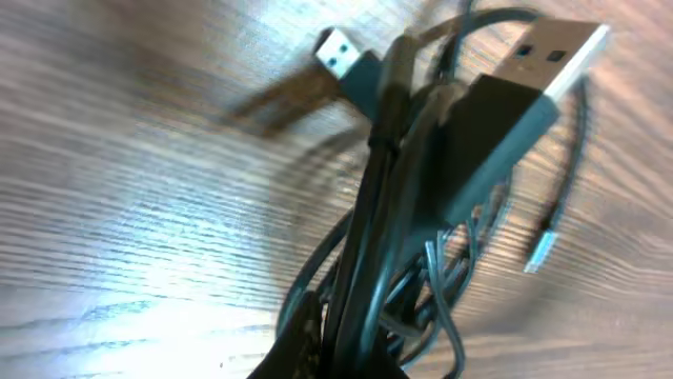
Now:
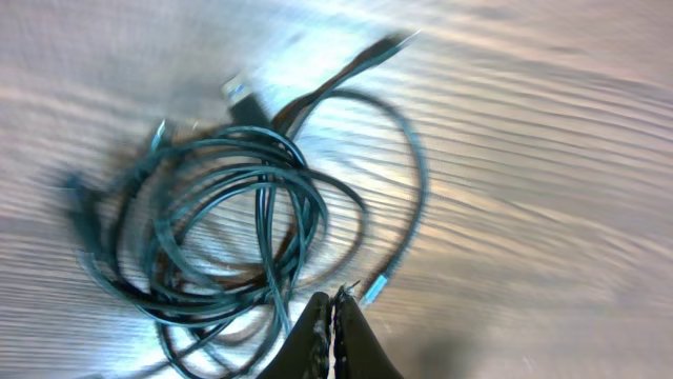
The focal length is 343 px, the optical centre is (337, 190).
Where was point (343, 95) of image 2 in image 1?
out of view
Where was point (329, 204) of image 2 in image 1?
hidden
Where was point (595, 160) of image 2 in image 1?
out of view
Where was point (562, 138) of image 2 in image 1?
out of view
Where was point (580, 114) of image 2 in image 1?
out of view
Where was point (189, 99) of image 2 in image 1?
out of view
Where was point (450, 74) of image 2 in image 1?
out of view
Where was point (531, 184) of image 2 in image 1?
out of view
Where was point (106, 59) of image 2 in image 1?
out of view
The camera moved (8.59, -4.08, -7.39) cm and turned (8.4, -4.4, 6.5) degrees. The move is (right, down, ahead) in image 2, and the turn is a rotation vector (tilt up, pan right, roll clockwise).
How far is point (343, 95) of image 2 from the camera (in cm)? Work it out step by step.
In image 1: out of view, so can't triangulate
Depth by eye: about 21.0 cm
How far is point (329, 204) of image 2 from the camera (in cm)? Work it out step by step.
In image 1: hidden, so can't triangulate
Depth by eye: about 22.3 cm
